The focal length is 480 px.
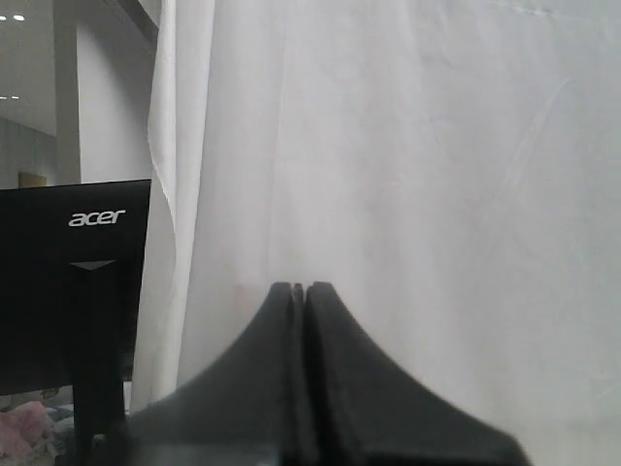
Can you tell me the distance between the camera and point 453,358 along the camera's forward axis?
765 mm

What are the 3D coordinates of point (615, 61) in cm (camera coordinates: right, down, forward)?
(50.9, -24.8, 80.0)

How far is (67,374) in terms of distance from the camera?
92.4 cm

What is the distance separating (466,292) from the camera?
77.2cm

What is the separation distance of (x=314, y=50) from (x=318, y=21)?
5.0 cm

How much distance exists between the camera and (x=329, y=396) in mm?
67

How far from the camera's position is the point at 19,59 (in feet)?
12.312

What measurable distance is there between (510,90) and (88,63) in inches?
138.01

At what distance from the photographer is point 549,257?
77.8cm

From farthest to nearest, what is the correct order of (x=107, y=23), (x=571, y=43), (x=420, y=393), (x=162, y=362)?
1. (x=107, y=23)
2. (x=571, y=43)
3. (x=162, y=362)
4. (x=420, y=393)

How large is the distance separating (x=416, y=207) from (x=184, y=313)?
39.9 cm

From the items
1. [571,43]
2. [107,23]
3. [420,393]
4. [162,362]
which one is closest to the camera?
[420,393]

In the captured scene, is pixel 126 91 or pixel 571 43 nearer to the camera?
pixel 571 43

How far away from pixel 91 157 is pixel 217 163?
300.6 cm

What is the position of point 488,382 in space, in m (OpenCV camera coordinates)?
(0.285, 0.270, 0.763)

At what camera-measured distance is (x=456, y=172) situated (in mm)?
785

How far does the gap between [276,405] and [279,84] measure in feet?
2.469

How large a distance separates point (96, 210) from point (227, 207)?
1.153 ft

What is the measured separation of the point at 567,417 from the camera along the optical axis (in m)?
0.758

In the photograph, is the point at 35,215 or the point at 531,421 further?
the point at 35,215

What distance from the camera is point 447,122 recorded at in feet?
2.594

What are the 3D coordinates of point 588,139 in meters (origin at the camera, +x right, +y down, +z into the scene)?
(0.458, -0.118, 0.789)

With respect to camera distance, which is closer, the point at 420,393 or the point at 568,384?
the point at 420,393
